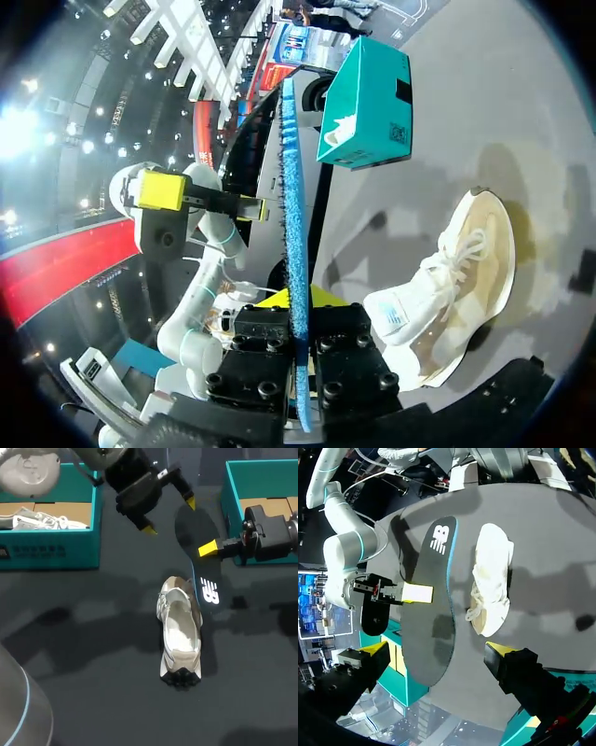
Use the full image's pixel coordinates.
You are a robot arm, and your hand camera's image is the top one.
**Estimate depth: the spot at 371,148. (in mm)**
405mm

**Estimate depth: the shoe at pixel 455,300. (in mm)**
137mm

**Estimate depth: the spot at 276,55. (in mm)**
4669mm

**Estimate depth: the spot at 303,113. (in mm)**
721mm

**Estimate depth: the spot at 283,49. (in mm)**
4636mm

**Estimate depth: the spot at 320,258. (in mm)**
968mm

